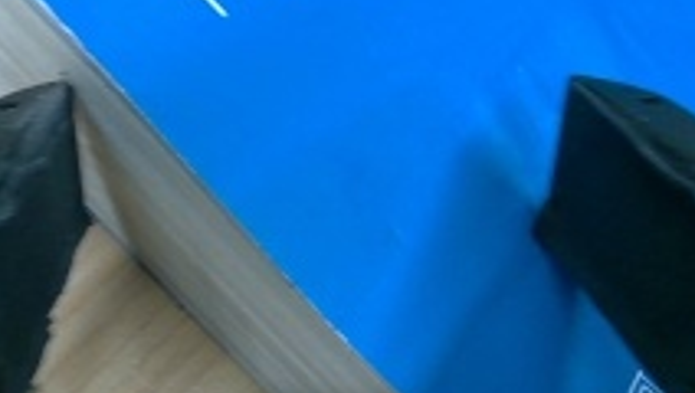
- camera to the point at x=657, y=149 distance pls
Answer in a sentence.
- The point at x=657, y=149 sits about 8.1 centimeters away.
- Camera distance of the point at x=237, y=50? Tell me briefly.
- 10.0 centimeters from the camera.
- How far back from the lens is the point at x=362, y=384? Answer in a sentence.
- Its depth is about 9.4 centimeters.
